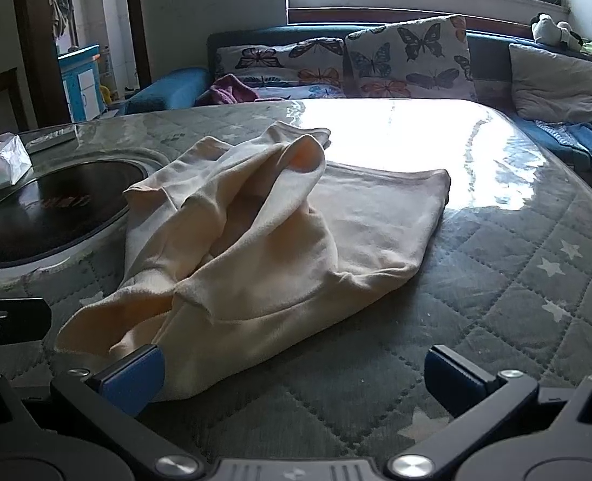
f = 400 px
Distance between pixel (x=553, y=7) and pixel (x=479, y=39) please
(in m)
1.21 m.
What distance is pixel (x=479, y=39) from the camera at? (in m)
1.72 m.
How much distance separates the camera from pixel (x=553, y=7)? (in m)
2.11 m.
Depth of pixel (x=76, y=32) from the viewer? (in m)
3.24 m.
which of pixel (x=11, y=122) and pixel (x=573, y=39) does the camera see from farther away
Pixel (x=11, y=122).
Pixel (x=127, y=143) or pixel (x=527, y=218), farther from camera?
Pixel (x=127, y=143).
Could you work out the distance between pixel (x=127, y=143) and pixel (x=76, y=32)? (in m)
3.88 m.
